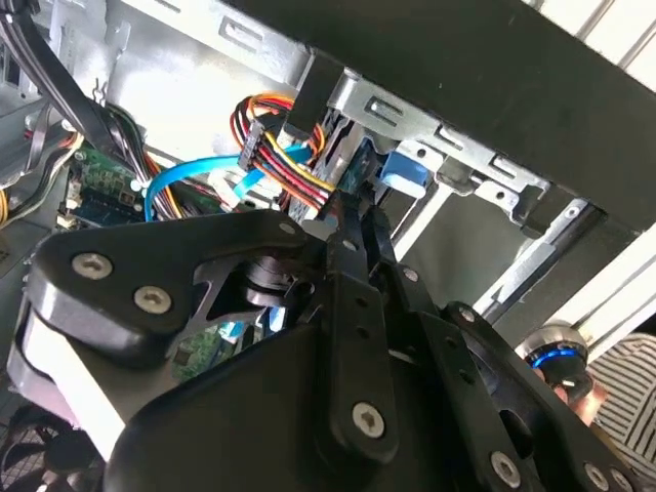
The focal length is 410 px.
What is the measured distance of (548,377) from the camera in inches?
15.34

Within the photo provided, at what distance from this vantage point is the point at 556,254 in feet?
0.496

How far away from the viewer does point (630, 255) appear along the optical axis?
1.196 ft

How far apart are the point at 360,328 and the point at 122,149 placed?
7.81 inches

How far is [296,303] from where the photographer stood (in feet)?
0.353

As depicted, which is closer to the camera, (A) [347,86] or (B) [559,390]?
(A) [347,86]

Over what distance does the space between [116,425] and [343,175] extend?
12.1 centimetres

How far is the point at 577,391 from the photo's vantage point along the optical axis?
391 millimetres

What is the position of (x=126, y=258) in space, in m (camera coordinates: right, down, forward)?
(-0.037, 0.003, 0.076)

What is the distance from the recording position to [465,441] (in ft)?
0.225

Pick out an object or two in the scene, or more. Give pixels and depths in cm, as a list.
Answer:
- blue bracket (405, 170): 14.8 cm

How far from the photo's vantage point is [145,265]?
7.6 centimetres

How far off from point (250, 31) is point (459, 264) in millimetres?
166

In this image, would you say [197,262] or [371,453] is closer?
[371,453]

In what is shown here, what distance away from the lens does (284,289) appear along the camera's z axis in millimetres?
110

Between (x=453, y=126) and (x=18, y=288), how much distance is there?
0.348 metres

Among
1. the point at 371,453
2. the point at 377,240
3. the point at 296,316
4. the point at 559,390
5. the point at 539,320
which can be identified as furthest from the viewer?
the point at 559,390

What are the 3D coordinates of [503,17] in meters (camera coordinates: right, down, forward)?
(0.047, -0.059, 0.106)
